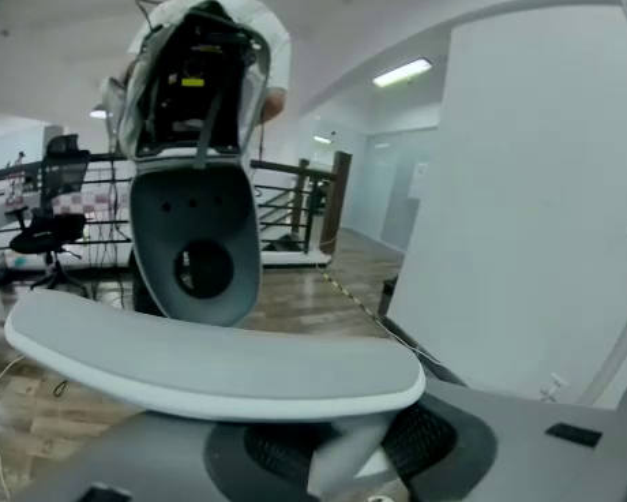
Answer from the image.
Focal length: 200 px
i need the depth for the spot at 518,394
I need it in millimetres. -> Around 494 millimetres.
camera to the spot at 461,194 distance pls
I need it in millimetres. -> Its depth is about 867 millimetres.
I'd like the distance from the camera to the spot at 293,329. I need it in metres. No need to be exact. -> Roughly 1.25 metres.
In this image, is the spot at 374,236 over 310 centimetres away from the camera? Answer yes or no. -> Yes
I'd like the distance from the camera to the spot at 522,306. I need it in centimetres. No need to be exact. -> It's about 57 centimetres away.
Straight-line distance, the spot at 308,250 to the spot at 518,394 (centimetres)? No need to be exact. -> approx 213 centimetres
